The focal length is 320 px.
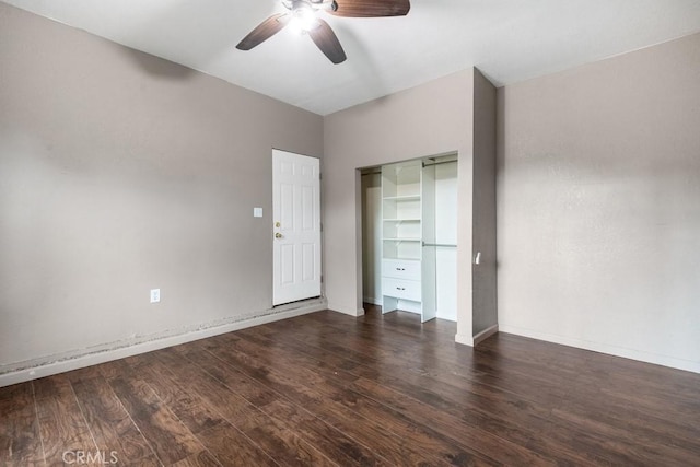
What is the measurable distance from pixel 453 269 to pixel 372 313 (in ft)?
3.91

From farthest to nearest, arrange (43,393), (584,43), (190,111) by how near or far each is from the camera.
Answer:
(190,111), (584,43), (43,393)

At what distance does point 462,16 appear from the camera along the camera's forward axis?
2363 millimetres

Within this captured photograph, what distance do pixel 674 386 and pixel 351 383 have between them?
2.31 metres

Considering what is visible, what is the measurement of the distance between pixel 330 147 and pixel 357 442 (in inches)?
140

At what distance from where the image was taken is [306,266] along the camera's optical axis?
4.24 metres

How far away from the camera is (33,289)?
2.37 meters

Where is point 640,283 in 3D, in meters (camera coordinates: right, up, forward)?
(2.51, -0.43, 2.75)

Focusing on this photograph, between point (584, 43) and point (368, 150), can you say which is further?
point (368, 150)

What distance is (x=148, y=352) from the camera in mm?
2861

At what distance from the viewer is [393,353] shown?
9.37ft

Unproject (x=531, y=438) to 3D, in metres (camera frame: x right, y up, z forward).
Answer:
(0.97, -1.10, 1.71)

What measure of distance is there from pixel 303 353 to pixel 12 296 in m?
2.18

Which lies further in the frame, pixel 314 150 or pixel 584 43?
pixel 314 150

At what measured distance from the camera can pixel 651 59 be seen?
8.84ft

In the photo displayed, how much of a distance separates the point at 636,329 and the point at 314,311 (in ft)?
10.9

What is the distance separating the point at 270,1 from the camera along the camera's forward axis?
2.18 meters

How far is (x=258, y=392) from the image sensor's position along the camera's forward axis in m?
2.19

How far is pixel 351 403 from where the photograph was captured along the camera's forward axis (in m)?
2.05

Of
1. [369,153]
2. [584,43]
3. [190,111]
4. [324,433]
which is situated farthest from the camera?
[369,153]

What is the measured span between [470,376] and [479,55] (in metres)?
2.73

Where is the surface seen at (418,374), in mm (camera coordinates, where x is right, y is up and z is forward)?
(525, -1084, 2449)

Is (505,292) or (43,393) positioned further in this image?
(505,292)
